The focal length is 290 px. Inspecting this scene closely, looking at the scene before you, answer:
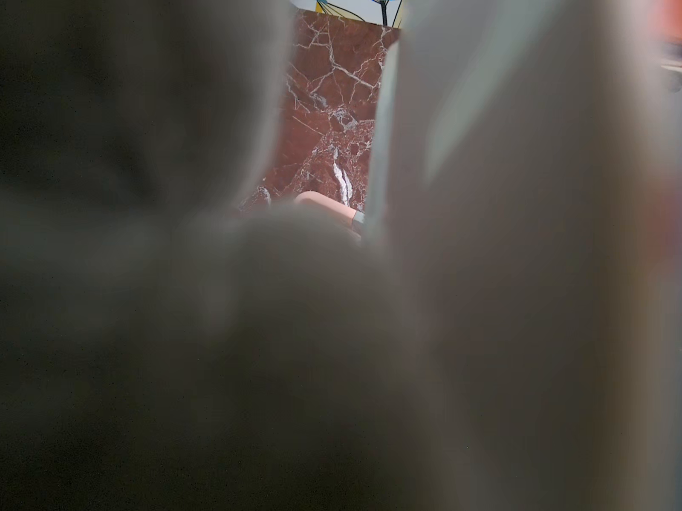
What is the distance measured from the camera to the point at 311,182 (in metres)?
0.42

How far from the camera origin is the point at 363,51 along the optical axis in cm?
53.0

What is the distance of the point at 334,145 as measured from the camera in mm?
449

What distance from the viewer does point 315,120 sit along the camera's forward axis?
1.523 feet

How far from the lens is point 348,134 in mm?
459

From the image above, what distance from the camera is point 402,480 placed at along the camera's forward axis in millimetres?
60

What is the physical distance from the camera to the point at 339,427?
0.04 meters

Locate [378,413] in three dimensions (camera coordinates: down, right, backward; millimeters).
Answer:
(24, 6, -46)

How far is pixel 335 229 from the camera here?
6.1cm

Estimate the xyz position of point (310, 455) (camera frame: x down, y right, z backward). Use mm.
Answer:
(27, -4, -42)

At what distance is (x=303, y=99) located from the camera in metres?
0.48

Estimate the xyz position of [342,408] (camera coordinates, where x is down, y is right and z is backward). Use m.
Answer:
(0.023, 0.000, -0.046)
